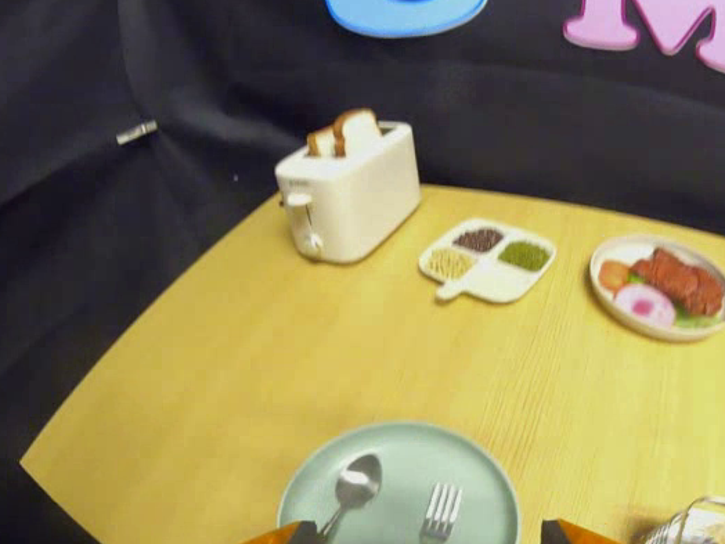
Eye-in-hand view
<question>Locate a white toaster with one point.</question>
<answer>346,190</answer>
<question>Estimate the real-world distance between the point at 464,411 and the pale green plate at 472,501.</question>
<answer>approximately 11.1 cm</answer>
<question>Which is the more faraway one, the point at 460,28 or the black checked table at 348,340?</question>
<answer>can't see any black checked table</answer>
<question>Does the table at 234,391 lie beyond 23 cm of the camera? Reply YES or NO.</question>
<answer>YES</answer>
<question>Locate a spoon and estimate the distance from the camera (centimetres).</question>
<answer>356,485, 35.3 cm</answer>
